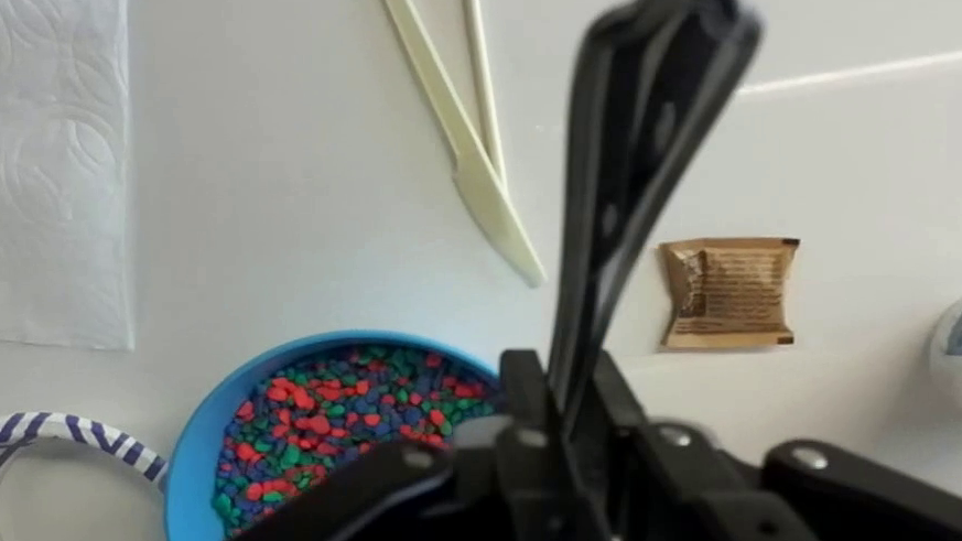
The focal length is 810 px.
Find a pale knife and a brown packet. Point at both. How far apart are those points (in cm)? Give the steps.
Pale knife: pixel (455, 126), depth ≈ 34.4 cm
Brown packet: pixel (731, 294), depth ≈ 35.6 cm
Gap across the image ≈ 14.1 cm
Depth gap = 35.6 - 34.4 = 1.2 cm
Distance = √(gap across the image² + depth gap²) = √(14.1² + 1.2²) = 14.2 cm
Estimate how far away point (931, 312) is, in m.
0.358
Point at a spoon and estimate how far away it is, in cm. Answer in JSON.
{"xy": [631, 153], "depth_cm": 12.7}
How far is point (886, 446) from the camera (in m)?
0.380
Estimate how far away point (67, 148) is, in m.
0.363
